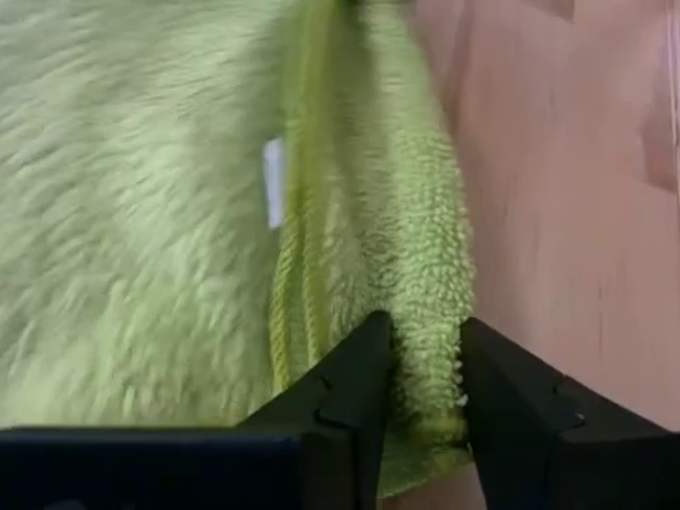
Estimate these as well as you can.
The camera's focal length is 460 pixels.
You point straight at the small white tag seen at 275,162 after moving 3.8 centimeters to the left and 3.9 centimeters up.
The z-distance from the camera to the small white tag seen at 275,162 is 11.5 centimeters.
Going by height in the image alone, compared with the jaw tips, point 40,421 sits lower.
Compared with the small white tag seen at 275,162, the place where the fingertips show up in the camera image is lower.
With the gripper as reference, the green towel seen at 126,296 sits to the left.
